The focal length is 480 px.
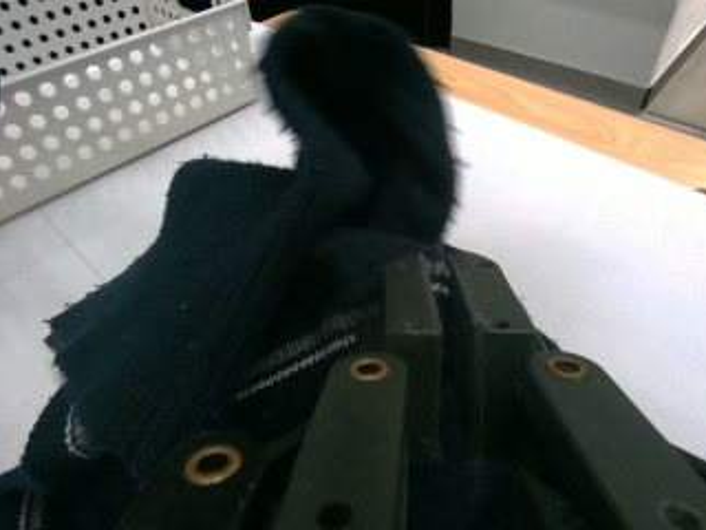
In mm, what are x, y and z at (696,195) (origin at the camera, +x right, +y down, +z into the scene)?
(225, -46, 294)

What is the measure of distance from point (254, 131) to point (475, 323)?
35.0 centimetres

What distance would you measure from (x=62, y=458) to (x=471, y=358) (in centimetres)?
10.3

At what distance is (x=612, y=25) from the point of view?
1409 mm

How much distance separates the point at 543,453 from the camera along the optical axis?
65 mm

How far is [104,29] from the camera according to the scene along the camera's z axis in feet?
1.624

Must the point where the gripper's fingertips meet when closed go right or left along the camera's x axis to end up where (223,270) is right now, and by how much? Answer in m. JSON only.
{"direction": "left", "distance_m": 0.047}

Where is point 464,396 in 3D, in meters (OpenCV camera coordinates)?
(0.020, 0.023, 0.084)

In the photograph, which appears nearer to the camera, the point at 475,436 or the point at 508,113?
the point at 475,436

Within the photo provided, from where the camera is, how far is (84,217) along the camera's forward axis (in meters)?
0.337

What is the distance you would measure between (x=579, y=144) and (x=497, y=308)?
13.70 inches

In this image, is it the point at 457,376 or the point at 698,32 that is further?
the point at 698,32

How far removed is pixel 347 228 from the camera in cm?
13.2

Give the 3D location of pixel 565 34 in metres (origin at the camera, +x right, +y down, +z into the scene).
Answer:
(0.703, -0.760, 1.518)

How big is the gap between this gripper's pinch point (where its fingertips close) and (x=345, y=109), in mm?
70

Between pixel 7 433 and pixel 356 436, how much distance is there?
24.7cm

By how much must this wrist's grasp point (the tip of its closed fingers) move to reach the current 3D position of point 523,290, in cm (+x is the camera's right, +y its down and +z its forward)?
(7.7, 0.6, 14.7)

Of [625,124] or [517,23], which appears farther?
[517,23]

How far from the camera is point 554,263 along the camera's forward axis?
26.9 centimetres

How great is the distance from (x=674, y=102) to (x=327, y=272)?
182.8cm

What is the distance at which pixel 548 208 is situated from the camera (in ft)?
0.983

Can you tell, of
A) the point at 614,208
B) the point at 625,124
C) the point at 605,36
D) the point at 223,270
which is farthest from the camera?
the point at 605,36

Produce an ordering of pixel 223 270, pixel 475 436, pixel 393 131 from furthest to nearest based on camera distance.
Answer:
pixel 393 131, pixel 223 270, pixel 475 436

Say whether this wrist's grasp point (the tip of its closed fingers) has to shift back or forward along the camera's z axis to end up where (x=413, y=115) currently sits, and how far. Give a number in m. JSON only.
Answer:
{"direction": "forward", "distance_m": 0.035}

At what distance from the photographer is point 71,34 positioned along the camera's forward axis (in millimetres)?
479

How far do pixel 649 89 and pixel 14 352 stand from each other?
1.742m

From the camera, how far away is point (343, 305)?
4.32 inches
